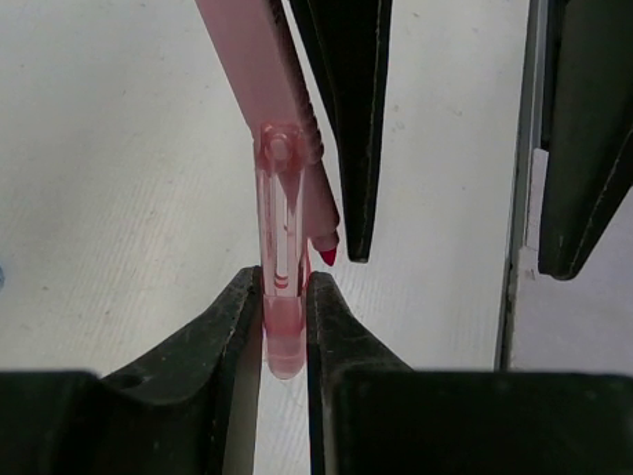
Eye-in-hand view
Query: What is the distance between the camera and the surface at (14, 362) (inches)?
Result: 11.8 inches.
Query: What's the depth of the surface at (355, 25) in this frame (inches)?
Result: 3.8 inches.
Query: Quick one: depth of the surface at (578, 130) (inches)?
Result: 4.7 inches.
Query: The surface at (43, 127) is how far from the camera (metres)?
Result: 0.347 metres.
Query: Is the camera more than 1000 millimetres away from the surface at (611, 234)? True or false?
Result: False.
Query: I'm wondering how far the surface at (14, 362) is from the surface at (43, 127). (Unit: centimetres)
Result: 14.9 centimetres.
